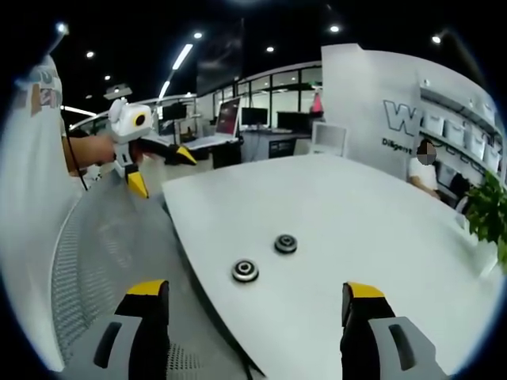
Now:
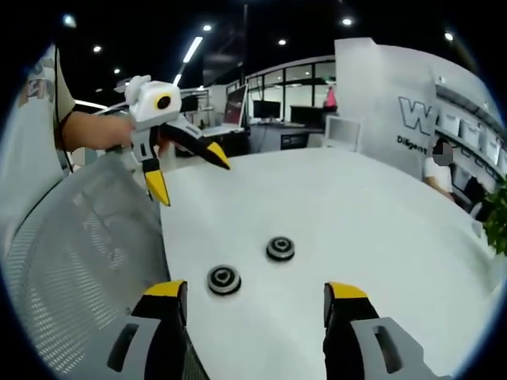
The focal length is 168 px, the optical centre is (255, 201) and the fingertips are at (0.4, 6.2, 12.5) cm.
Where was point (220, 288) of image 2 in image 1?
[243, 277]
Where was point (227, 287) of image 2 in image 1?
[248, 276]
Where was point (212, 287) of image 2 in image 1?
[236, 276]
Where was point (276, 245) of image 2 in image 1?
[283, 241]
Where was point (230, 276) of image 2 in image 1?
[250, 267]
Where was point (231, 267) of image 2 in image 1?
[251, 261]
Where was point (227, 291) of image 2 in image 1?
[248, 280]
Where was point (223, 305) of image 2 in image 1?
[245, 292]
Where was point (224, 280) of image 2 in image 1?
[246, 270]
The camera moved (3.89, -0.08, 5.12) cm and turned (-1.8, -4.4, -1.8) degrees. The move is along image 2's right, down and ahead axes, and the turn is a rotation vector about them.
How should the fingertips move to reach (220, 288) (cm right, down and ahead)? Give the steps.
Same point in image 1: (243, 277)
Lens distortion: too large to triangulate
Estimated depth ≈ 17.9 cm
Right of the camera ≈ -4.2 cm
Down from the camera ≈ 10.5 cm
From the fingertips = (right, down, depth) − fingertips = (-4.2, 10.5, 17.9) − (0.4, 6.2, 12.5) = (-4.6, 4.3, 5.4) cm
Is that point where the fingertips would close? no
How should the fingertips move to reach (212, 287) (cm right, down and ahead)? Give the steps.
Same point in image 1: (236, 276)
Lens distortion: too large to triangulate
Estimated depth ≈ 18.1 cm
Right of the camera ≈ -5.2 cm
Down from the camera ≈ 10.6 cm
From the fingertips = (right, down, depth) − fingertips = (-5.2, 10.6, 18.1) − (0.4, 6.2, 12.5) = (-5.6, 4.4, 5.6) cm
Is that point where the fingertips would close? no
